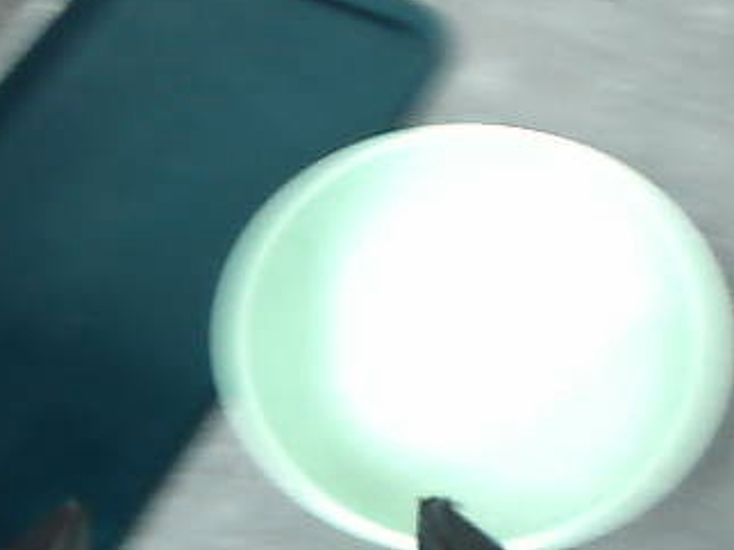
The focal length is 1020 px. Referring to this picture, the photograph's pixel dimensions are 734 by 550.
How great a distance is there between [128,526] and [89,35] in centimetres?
21.4

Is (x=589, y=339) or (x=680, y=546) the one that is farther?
(x=589, y=339)

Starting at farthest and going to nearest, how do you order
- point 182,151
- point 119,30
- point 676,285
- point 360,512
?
point 119,30
point 182,151
point 676,285
point 360,512

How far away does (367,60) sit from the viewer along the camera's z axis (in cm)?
41.1

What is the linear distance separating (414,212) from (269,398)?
0.091 metres

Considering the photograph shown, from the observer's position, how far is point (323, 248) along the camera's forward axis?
348mm

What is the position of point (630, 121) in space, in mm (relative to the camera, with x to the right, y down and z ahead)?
(96, -56, 395)

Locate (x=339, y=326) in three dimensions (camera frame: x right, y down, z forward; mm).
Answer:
(-10, 18, 360)

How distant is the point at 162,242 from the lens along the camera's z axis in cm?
37.5

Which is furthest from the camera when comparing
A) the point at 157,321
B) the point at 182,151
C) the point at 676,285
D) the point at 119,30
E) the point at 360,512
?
the point at 119,30

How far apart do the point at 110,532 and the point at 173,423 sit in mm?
41

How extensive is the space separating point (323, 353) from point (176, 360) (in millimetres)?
51

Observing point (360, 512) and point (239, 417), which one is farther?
point (239, 417)

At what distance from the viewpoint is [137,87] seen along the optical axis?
411 mm

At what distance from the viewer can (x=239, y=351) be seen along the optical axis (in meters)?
0.311

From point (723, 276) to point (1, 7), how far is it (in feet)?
1.031

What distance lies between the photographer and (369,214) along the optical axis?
35.7 cm

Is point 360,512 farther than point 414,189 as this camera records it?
No

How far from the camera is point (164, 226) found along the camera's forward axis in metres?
0.378

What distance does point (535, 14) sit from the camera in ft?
1.384

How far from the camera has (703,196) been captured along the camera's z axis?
1.239 feet

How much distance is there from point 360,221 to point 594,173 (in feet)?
0.256

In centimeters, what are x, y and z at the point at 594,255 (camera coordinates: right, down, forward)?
(7.6, -0.6, 35.9)
